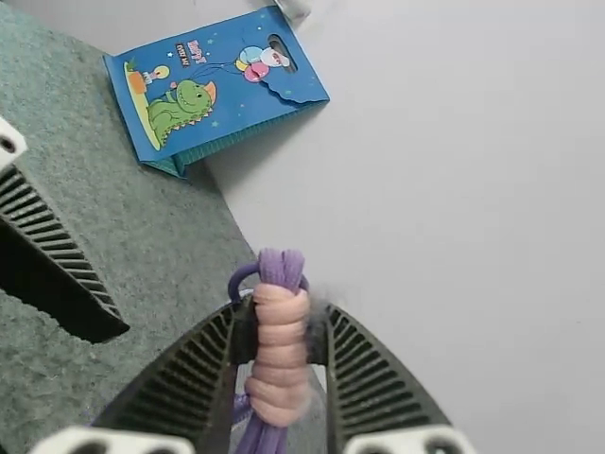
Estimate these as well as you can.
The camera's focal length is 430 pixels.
spatial distance the blue dinosaur card @ (218, 79) to the surface at (176, 68)	2.6 inches
the blue dinosaur card @ (218, 79) z distance from camera	23.5 inches
range to the surface at (561, 290)	17.5 inches
